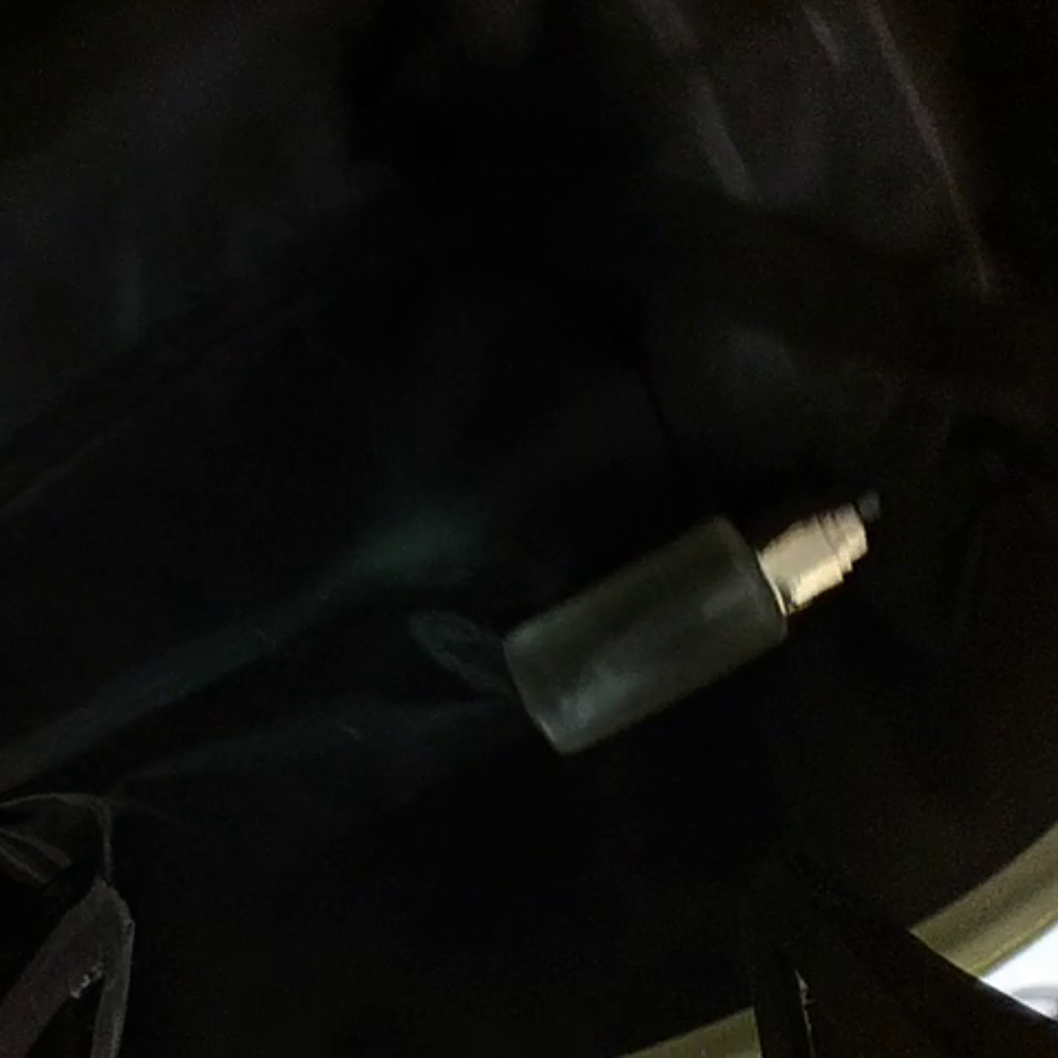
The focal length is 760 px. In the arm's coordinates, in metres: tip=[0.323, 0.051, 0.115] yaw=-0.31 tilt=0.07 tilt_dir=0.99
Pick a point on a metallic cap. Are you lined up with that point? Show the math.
Metallic cap: pixel (814, 558)
Spot straight below the gripper: (429, 586)
Error right in the image ~ 0.097 m
Error up in the image ~ 0.009 m
Image right, in the arm's axes = (cos(yaw), sin(yaw)) = (cos(-0.31), sin(-0.31)) = (0.952, -0.305)
Image up, in the arm's axes = (-sin(yaw), cos(yaw)) = (0.305, 0.952)
Move = error right * image right + error up * image up = 0.097 * (0.952, -0.305) + 0.009 * (0.305, 0.952) = (0.095, -0.021) m
Target = tip + move = (0.323, 0.051) + (0.095, -0.021) = (0.418, 0.030) m
Length of the move = sqrt(0.095**2 + (-0.021)**2) = 0.097 m
Lined up (within 0.02 m)? 0.097 >= 0.02, so no
